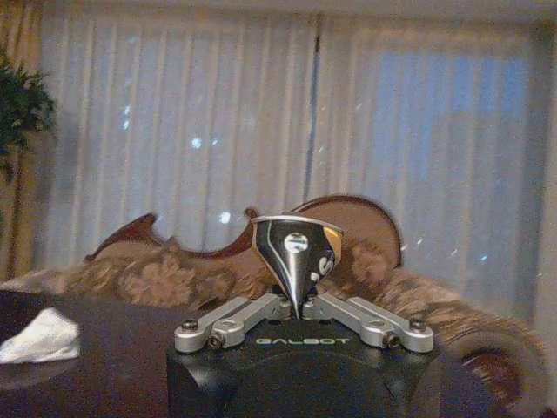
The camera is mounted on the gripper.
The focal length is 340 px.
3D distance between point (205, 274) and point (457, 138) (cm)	198
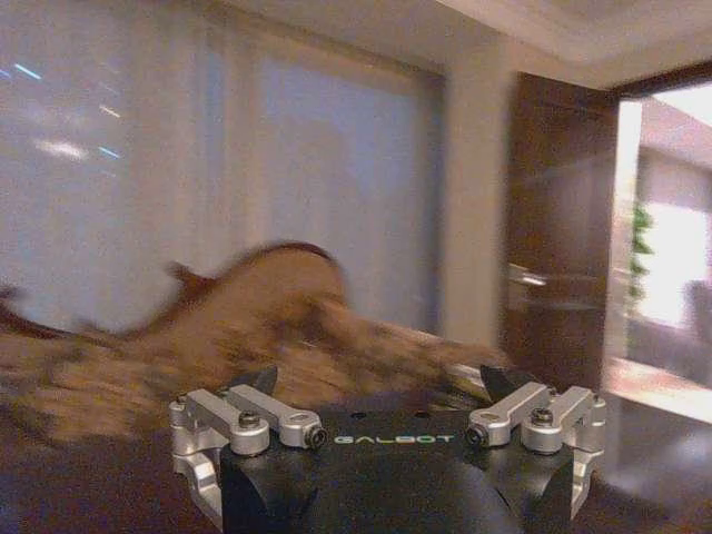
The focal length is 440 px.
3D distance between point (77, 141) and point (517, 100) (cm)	201
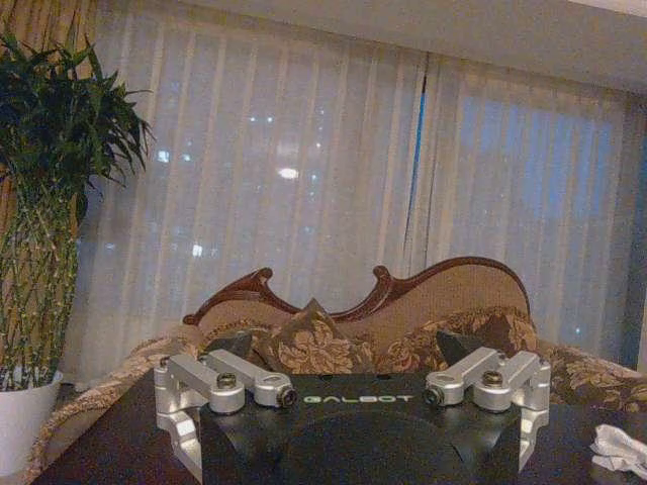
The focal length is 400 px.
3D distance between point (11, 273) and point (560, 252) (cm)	315
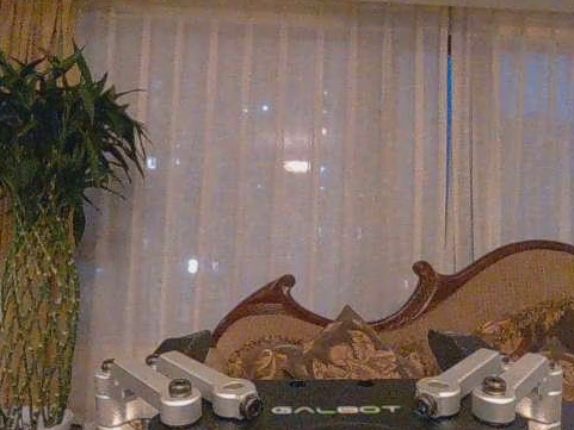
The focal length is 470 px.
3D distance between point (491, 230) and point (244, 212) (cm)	137
